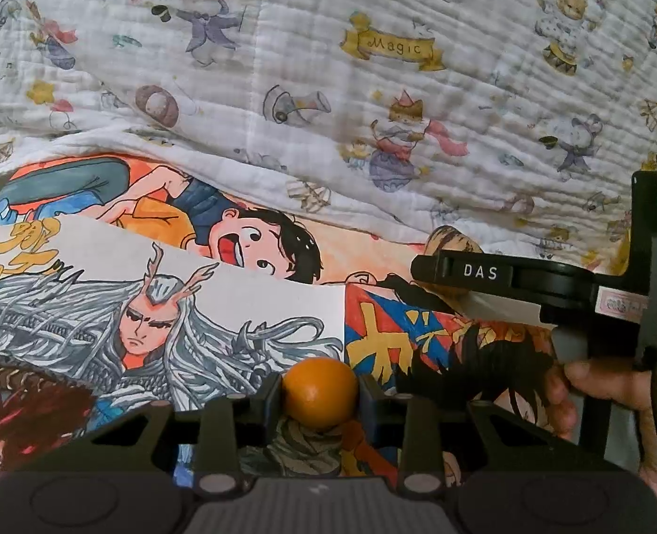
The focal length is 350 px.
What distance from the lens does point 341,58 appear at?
0.203 meters

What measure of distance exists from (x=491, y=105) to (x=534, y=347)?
19.0cm

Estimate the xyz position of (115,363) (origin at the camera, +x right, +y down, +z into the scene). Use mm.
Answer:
(-106, 46, 145)

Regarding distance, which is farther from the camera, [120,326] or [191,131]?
[191,131]

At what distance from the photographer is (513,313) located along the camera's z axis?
0.266 m

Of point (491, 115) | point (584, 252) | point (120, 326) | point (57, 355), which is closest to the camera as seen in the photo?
point (57, 355)

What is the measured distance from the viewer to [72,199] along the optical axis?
7.77 inches

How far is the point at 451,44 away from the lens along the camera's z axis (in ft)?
0.639

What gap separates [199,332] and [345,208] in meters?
0.149

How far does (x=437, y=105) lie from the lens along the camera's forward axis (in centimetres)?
22.7

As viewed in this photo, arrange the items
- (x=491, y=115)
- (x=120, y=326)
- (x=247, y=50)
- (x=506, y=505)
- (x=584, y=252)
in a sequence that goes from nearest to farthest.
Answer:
(x=506, y=505) < (x=120, y=326) < (x=247, y=50) < (x=491, y=115) < (x=584, y=252)

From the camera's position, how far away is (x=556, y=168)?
25.7cm

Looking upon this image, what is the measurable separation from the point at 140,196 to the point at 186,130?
0.197 feet

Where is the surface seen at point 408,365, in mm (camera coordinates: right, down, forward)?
(48, 58, 200)

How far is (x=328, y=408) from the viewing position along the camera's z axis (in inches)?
5.48

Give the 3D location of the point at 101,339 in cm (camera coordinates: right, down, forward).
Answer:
(-11.7, 3.5, 14.9)

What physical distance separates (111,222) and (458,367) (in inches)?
9.80

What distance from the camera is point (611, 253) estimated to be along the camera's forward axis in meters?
0.335

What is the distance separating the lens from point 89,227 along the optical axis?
190 mm

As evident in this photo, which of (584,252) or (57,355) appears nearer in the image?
(57,355)

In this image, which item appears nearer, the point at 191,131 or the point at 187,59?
the point at 187,59

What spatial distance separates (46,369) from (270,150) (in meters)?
0.204

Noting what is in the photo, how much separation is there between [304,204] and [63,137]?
0.219 m
